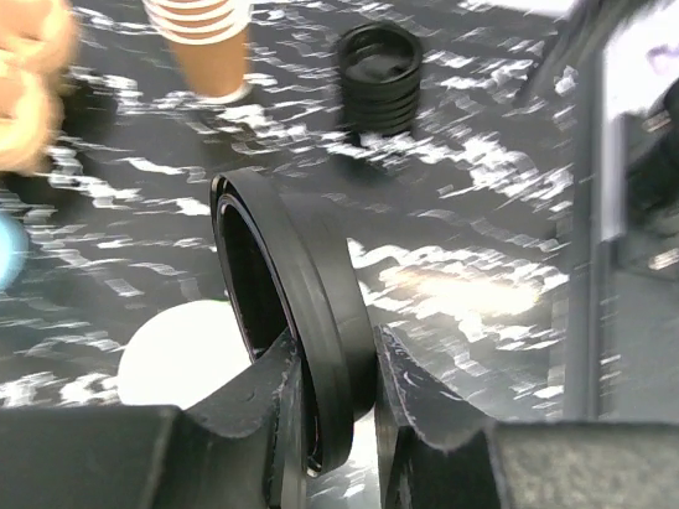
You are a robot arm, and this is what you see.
Prompt: Need to know the nearer one: the surface at [596, 300] or the surface at [410, 358]. Reply in plain English.
Response: From the camera's viewpoint, the closer of the surface at [596, 300] and the surface at [410, 358] is the surface at [410, 358].

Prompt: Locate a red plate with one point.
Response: I don't see a red plate.

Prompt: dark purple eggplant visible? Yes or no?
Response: no

Prompt: Point to a black lid.
Response: [289, 280]

